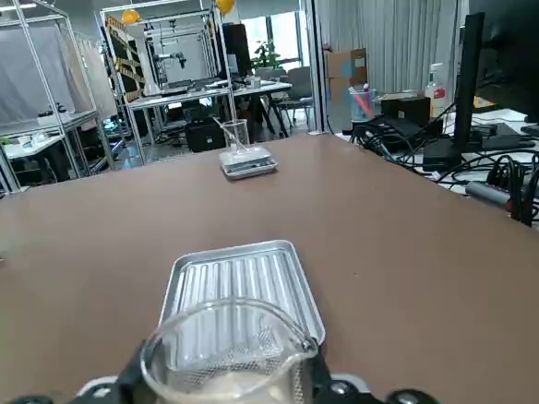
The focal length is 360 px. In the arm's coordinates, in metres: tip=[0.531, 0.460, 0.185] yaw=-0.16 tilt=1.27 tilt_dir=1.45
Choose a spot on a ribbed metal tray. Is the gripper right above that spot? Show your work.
Ribbed metal tray: at (260, 271)
Where the gripper would land: (237, 369)
Error right in the picture ~ -0.004 m
Error up in the picture ~ 0.346 m
Picture right, in the arm's axes = (cos(yaw), sin(yaw)) = (cos(-0.16), sin(-0.16)) = (0.987, -0.159)
Picture up, in the arm's axes = (-sin(yaw), cos(yaw)) = (0.159, 0.987)
Move = error right * picture right + error up * picture up = -0.004 * (0.987, -0.159) + 0.346 * (0.159, 0.987) = (0.051, 0.342) m
New position = tip + move = (0.531, 0.460) + (0.051, 0.342) = (0.582, 0.802) m
Length of the move = sqrt(0.051**2 + 0.342**2) = 0.346 m
Lined up (within 0.02 m)? 0.346 >= 0.02, so no
